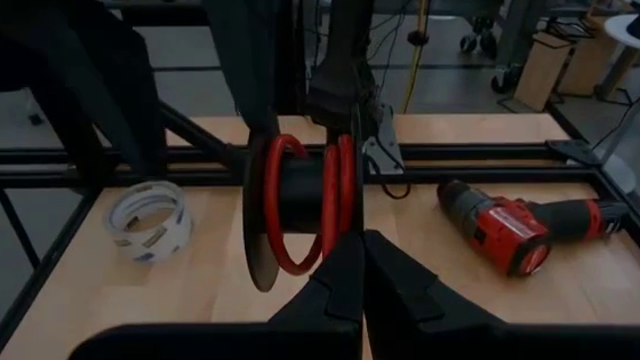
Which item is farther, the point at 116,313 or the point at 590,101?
the point at 590,101

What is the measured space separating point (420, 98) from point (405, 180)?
178.4 cm

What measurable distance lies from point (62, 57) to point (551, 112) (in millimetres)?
2420

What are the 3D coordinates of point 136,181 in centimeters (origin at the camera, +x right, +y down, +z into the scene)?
(-26.9, 0.2, 54.8)

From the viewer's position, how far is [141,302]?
411 mm

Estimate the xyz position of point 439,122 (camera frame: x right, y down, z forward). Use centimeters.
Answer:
(21.0, -10.1, 65.1)

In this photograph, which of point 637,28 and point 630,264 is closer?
point 630,264

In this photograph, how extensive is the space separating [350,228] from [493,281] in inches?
14.60

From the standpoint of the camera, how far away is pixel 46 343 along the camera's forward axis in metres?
0.378

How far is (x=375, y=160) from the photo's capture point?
0.531 m

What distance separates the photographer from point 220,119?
0.666 meters

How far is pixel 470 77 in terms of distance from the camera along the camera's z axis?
236.8 centimetres

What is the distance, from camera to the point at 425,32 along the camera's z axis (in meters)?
1.064

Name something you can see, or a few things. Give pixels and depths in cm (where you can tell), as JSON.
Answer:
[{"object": "tape roll", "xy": [149, 222]}, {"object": "dark spool", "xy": [300, 194], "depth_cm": 12.9}, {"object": "red drill", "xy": [510, 229], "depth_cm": 39.9}, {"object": "thin red cord", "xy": [329, 204]}]

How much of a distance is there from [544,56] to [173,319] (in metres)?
2.209

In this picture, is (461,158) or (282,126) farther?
(282,126)

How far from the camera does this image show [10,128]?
198.7 cm

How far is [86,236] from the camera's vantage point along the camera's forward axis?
0.483 m
